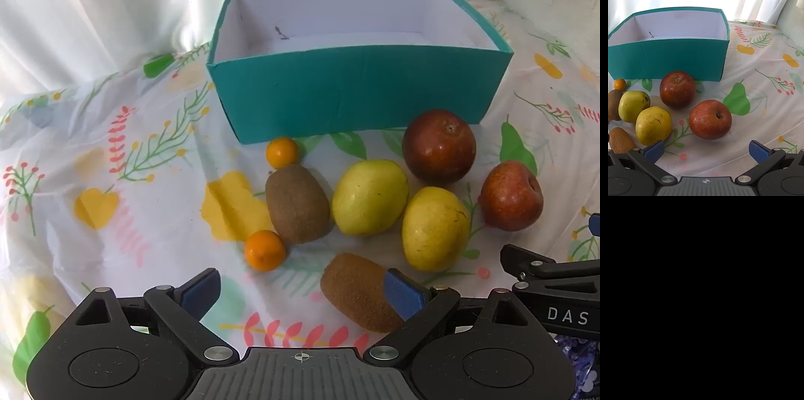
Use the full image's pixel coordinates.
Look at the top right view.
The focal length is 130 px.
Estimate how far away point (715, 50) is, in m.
0.21
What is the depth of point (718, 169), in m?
0.20
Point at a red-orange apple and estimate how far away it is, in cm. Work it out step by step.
Pixel: (710, 119)
Edge pixels: (688, 119), (732, 119)
Apparent span = 732 - 688 = 44 px
Real span ≈ 6.8 cm
Distance from the camera = focal length * real span / apparent span = 130 * 6.8 / 44 = 20.1 cm
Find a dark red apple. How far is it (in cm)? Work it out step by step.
Pixel: (677, 88)
Edge pixels: (670, 107), (684, 71)
Apparent span = sqrt((684 - 670)^2 + (107 - 71)^2) = 39 px
Real span ≈ 6.9 cm
Distance from the camera = focal length * real span / apparent span = 130 * 6.9 / 39 = 23.0 cm
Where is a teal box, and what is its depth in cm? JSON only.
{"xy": [664, 57], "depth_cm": 22.7}
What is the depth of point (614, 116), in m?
0.20
